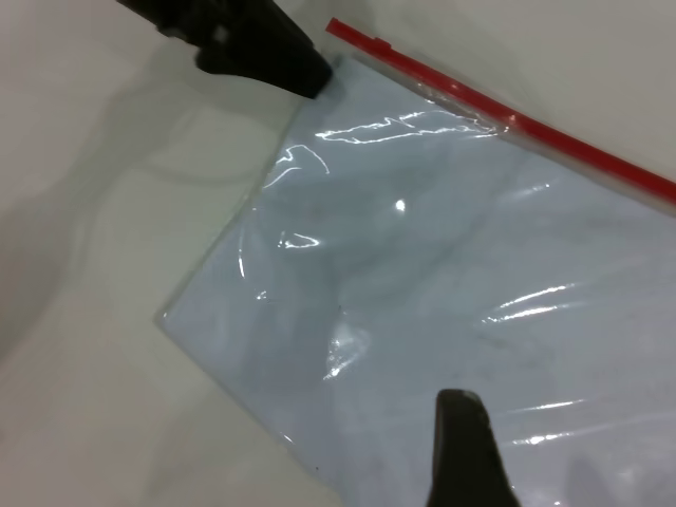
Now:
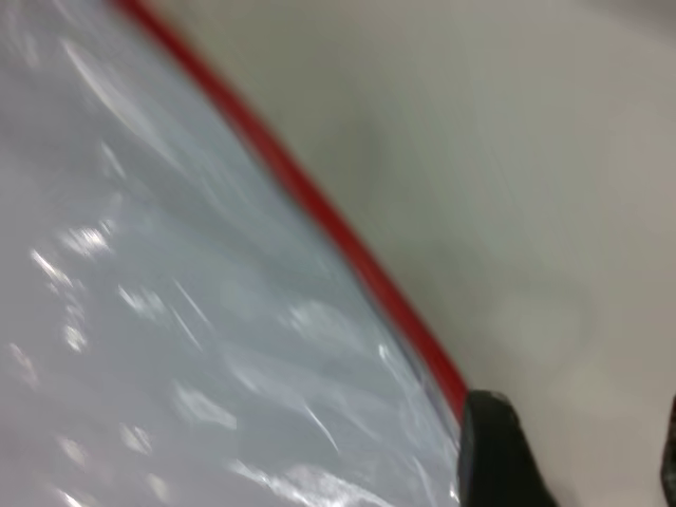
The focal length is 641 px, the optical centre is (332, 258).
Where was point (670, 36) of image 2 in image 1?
out of view
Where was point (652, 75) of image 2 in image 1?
out of view
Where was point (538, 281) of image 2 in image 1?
out of view
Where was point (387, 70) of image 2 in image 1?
out of view
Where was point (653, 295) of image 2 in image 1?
out of view
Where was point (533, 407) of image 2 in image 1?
out of view
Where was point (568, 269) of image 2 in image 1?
out of view
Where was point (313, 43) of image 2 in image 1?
out of view
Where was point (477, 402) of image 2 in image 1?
on the gripper
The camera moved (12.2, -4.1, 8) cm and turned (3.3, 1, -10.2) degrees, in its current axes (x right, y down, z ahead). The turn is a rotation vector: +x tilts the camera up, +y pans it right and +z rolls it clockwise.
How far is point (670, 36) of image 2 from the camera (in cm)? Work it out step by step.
Same point in image 1: out of view, so can't triangulate
Depth by eye ≈ 26.7 cm
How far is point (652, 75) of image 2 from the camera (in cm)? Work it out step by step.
Same point in image 1: out of view, so can't triangulate
Depth by eye ≈ 26.0 cm
